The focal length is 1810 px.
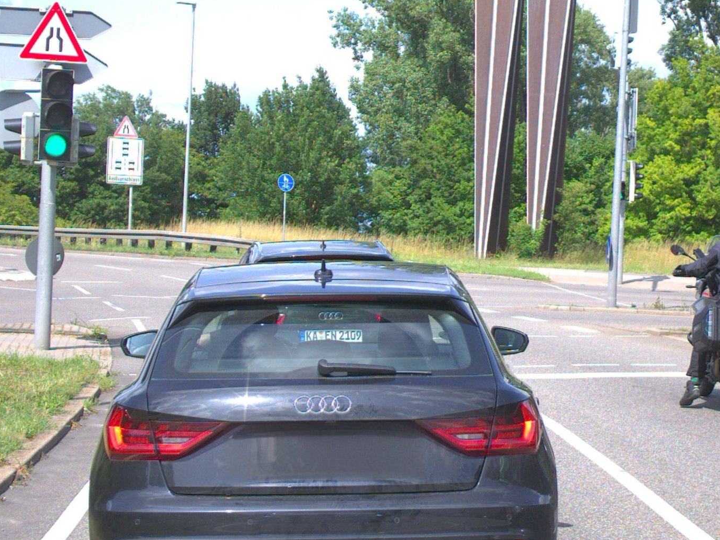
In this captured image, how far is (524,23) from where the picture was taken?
64323 mm

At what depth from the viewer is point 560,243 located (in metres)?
63.3

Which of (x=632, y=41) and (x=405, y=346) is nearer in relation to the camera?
(x=405, y=346)

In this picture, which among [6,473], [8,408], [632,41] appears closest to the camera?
[6,473]

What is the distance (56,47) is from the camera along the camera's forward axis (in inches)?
876

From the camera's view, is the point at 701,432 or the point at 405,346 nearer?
the point at 405,346

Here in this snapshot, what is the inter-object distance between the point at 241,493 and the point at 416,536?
63 cm

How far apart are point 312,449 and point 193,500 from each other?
0.44 m

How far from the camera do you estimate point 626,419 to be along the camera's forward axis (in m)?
14.7

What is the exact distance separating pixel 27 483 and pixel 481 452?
17.9 feet

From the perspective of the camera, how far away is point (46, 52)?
72.6 feet

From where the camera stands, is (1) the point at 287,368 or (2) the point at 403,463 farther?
(1) the point at 287,368

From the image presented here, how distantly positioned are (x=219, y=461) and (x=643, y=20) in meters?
29.8

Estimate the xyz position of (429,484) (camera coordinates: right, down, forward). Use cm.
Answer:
(24, 73, 623)

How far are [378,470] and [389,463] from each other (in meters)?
0.09

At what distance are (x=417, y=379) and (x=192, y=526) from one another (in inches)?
36.1

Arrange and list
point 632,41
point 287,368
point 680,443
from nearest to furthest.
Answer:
point 287,368, point 680,443, point 632,41

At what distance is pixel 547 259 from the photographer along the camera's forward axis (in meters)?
57.2

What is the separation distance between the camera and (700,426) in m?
14.2

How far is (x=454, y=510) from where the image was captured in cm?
618

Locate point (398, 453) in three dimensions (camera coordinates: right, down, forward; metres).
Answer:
(0.13, 0.63, 6.25)

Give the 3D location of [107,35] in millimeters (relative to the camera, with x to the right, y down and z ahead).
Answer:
(-3125, -2888, 22488)

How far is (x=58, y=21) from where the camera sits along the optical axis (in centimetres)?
2218
